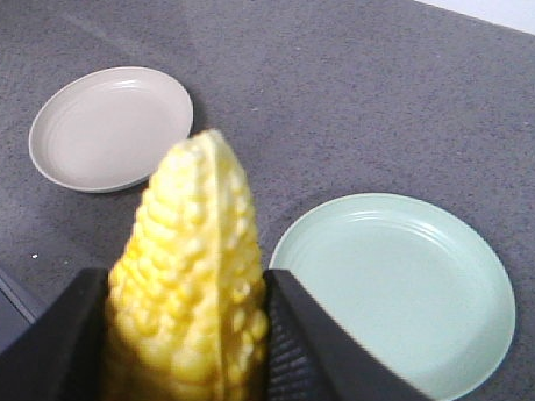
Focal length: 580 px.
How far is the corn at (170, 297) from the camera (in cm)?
10.9
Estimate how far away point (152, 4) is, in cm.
87.7
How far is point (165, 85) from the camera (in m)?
0.722
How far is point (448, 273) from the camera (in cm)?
51.4
